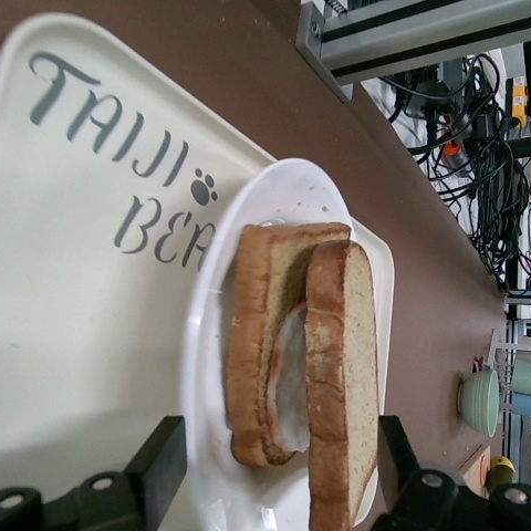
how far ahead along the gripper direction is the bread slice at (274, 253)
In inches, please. ~1.7 in.
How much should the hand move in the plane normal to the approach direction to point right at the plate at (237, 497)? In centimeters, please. Left 2.2 cm / down 4.3 cm.
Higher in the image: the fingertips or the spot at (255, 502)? The fingertips.
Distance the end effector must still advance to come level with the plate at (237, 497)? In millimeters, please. ~25 mm.
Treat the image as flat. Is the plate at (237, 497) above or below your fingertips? Below.
